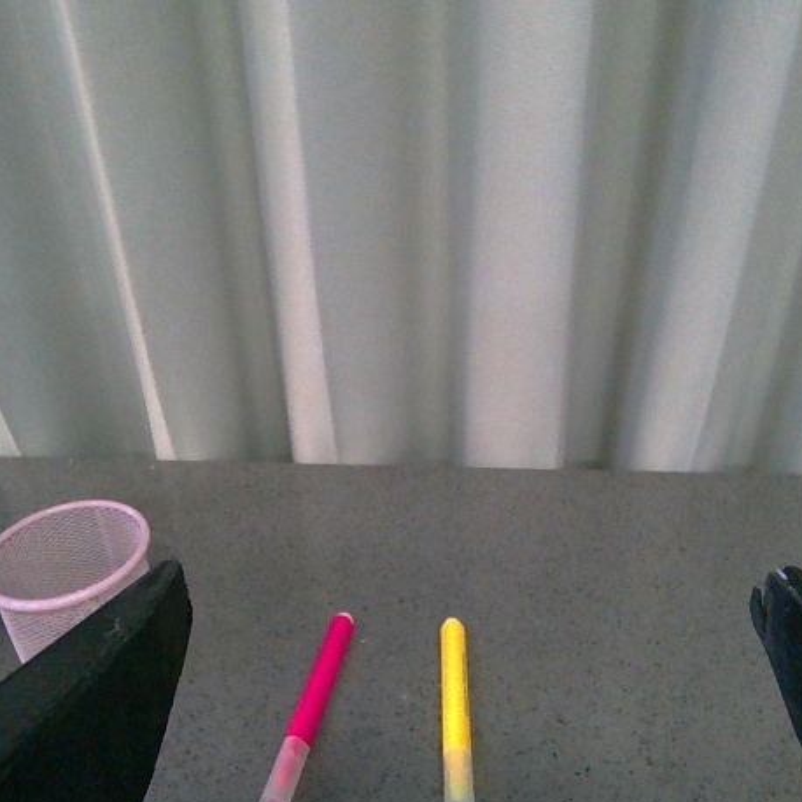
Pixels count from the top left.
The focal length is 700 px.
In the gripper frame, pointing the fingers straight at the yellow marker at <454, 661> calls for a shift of 21 millimeters to the right and 269 millimeters down.
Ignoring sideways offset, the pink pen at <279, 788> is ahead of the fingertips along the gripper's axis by 139 millimeters.
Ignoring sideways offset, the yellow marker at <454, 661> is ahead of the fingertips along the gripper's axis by 224 millimeters.
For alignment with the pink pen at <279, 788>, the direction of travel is left.
